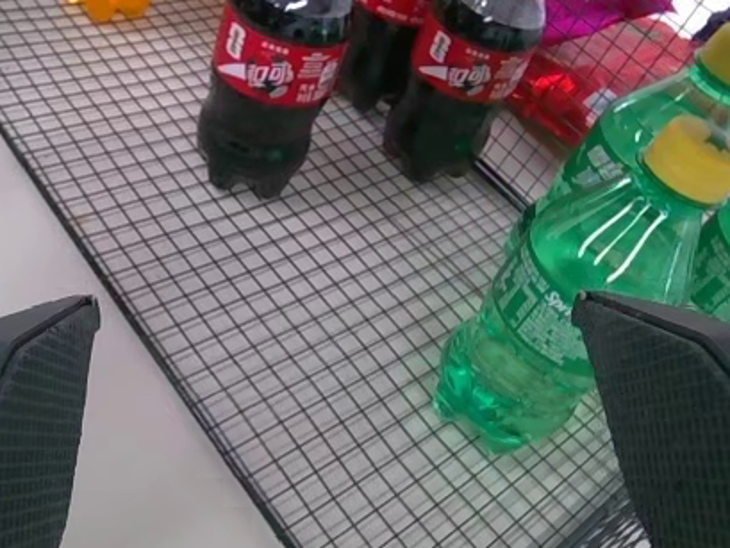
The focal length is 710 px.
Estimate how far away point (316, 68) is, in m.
0.33
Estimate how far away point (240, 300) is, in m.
0.34
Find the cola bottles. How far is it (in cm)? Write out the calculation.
Location: (275, 36)
Edge pixels: (221, 15), (346, 47)
Size in pixels = sqrt((346 - 221)^2 + (47 - 15)^2) = 129 px
Real size: about 5.9 cm
Depth = focal length * real size / size in pixels = 710 * 5.9 / 129 = 32.5 cm
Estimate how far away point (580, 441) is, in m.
0.34
